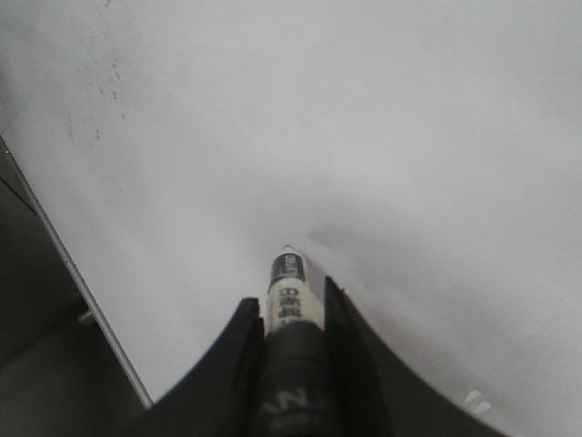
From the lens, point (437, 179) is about 7.1 in away.
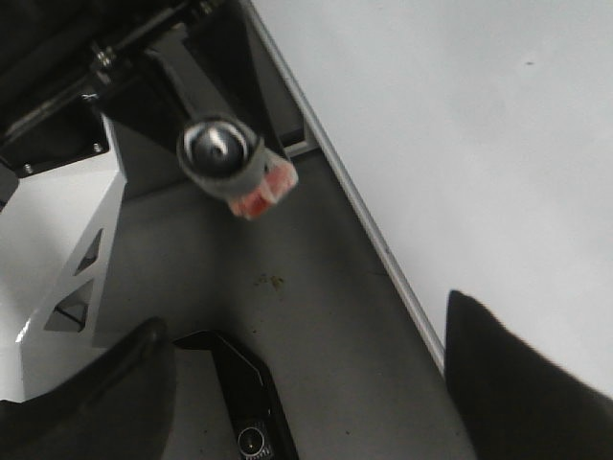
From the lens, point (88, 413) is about 2.9 in away.
